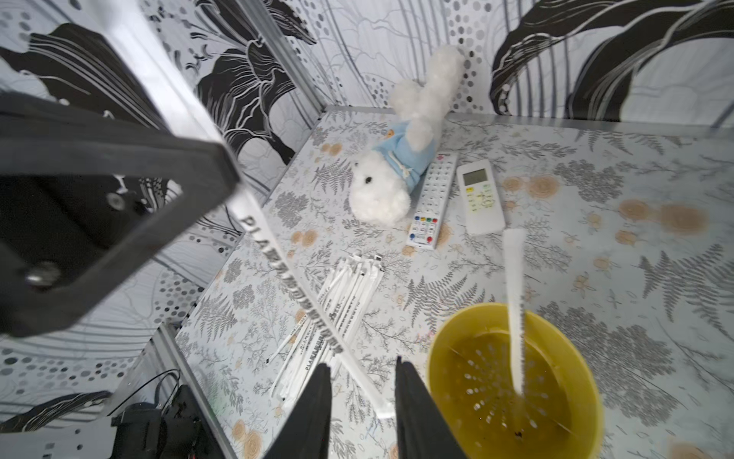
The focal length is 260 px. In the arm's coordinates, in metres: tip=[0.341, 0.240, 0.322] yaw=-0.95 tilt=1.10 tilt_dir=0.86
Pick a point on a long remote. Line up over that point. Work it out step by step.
Long remote: at (439, 173)
Spot straight below the gripper: (463, 402)
Offset right in the image: about 0.023 m, ignoring height (the point only appears left of the landing spot because of the viewpoint)
Offset up in the image: about 0.326 m
Image right, in the arm's axes = (cos(yaw), sin(yaw)) = (cos(-0.95), sin(-0.95)) = (0.582, -0.813)
Image up, in the arm's axes = (-sin(yaw), cos(yaw)) = (0.813, 0.582)
Move = offset right * image right + offset up * image up = 0.023 * (0.582, -0.813) + 0.326 * (0.813, 0.582) = (0.278, 0.171) m
Goal = tip + move = (0.341, 0.240) + (0.278, 0.171) = (0.619, 0.411) m
Length of the move = sqrt(0.278^2 + 0.171^2) = 0.326 m
Lined up already (within 0.02 m)? 0.326 >= 0.02, so no
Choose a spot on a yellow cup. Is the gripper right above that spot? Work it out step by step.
Yellow cup: at (478, 319)
Spot straight below the gripper: (463, 402)
Offset right in the image: about 0.037 m
Offset up in the image: about 0.062 m
Image right, in the arm's axes = (cos(yaw), sin(yaw)) = (cos(-0.95), sin(-0.95)) = (0.582, -0.813)
Image up, in the arm's axes = (-sin(yaw), cos(yaw)) = (0.813, 0.582)
Move = offset right * image right + offset up * image up = 0.037 * (0.582, -0.813) + 0.062 * (0.813, 0.582) = (0.072, 0.006) m
Goal = tip + move = (0.341, 0.240) + (0.072, 0.006) = (0.413, 0.246) m
Length of the move = sqrt(0.072^2 + 0.006^2) = 0.072 m
Lined up (within 0.02 m)? 0.072 >= 0.02, so no
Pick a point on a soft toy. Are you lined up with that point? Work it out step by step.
Soft toy: at (388, 169)
Spot straight below the gripper: (463, 402)
Offset right in the image: about -0.051 m
Offset up in the image: about 0.305 m
Image right, in the arm's axes = (cos(yaw), sin(yaw)) = (cos(-0.95), sin(-0.95)) = (0.582, -0.813)
Image up, in the arm's axes = (-sin(yaw), cos(yaw)) = (0.813, 0.582)
Move = offset right * image right + offset up * image up = -0.051 * (0.582, -0.813) + 0.305 * (0.813, 0.582) = (0.218, 0.219) m
Goal = tip + move = (0.341, 0.240) + (0.218, 0.219) = (0.559, 0.459) m
Length of the move = sqrt(0.218^2 + 0.219^2) = 0.309 m
Lined up (within 0.02 m)? 0.309 >= 0.02, so no
